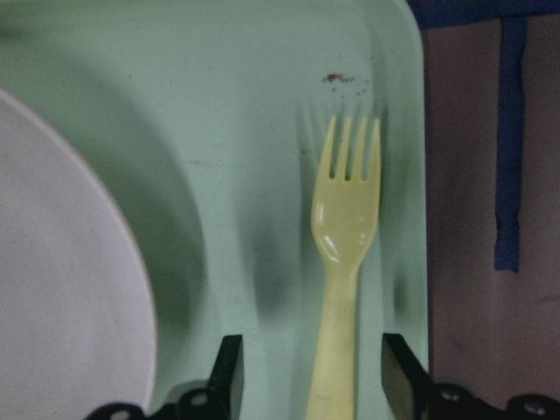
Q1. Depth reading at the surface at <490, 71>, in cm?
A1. 15.2

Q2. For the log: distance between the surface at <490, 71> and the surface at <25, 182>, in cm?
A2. 17.8

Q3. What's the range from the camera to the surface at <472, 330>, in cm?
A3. 17.5

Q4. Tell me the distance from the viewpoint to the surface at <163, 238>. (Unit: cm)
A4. 16.2

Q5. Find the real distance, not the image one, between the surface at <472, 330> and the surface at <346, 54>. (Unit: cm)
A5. 12.6

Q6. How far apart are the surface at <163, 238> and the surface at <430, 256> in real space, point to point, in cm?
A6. 11.0

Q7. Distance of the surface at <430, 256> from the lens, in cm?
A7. 16.9

